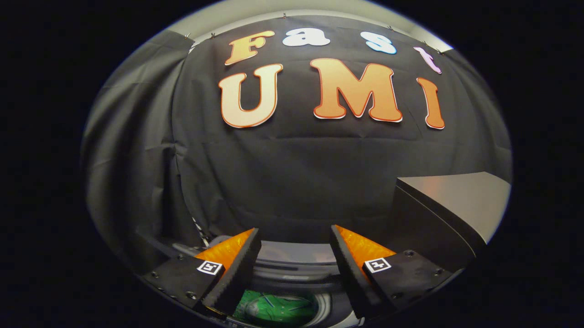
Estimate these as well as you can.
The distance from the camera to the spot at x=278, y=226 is 25 inches.
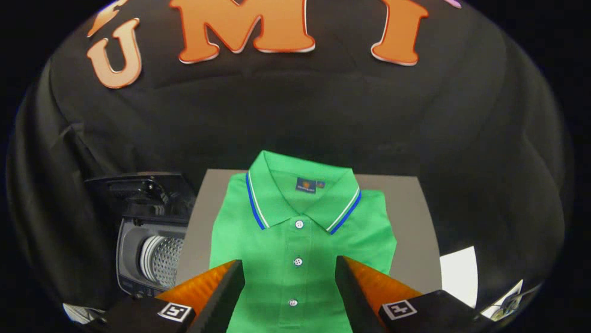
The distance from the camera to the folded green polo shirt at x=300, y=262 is 8 inches.
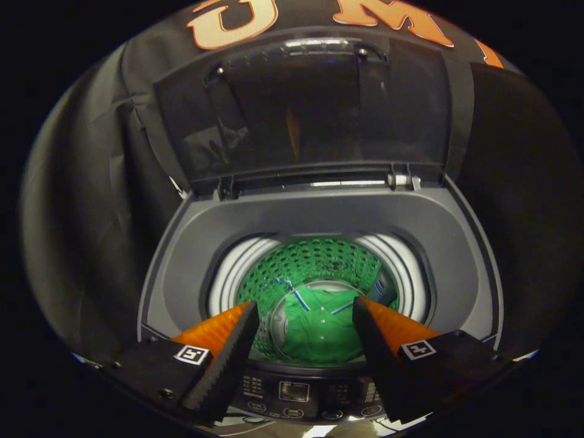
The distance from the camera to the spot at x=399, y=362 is 2 inches.
